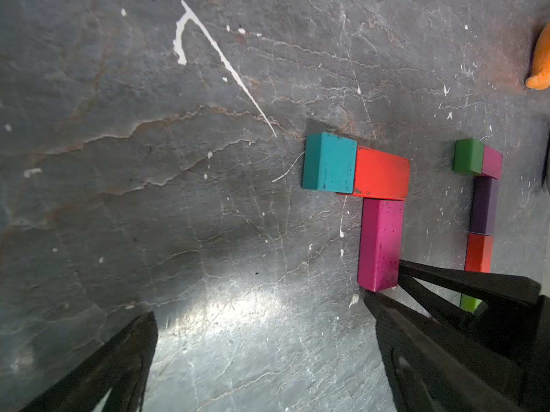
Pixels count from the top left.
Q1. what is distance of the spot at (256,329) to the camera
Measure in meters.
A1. 0.133

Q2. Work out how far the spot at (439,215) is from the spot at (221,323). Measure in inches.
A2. 9.2

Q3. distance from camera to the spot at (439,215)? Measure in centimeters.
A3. 24.0

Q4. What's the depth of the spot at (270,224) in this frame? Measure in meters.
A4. 0.131

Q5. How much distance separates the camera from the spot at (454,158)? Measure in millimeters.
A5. 246

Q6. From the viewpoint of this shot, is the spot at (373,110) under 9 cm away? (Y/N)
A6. N.

